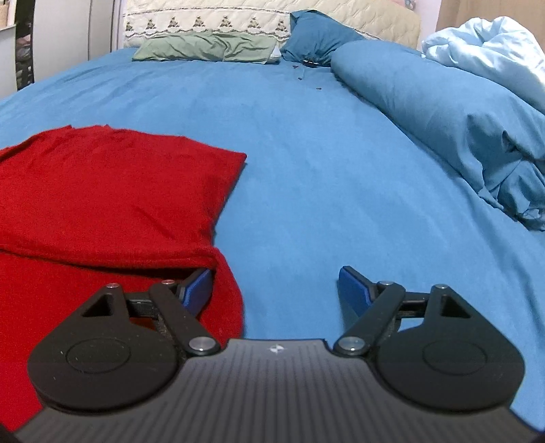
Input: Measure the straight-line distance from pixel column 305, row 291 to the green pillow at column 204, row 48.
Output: Close to 107.6 centimeters.
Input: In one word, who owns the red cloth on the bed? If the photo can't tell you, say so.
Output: Unknown
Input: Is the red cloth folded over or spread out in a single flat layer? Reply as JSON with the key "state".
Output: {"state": "folded over"}
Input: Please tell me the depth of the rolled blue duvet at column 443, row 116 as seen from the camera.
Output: It's 31.1 centimeters away.
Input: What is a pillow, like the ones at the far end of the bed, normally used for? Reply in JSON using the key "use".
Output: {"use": "resting the head on while lying down or sleeping"}
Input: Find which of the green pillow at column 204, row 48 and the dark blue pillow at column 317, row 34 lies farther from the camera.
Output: The dark blue pillow.
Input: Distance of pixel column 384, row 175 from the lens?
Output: Estimated at 24.8 centimeters.
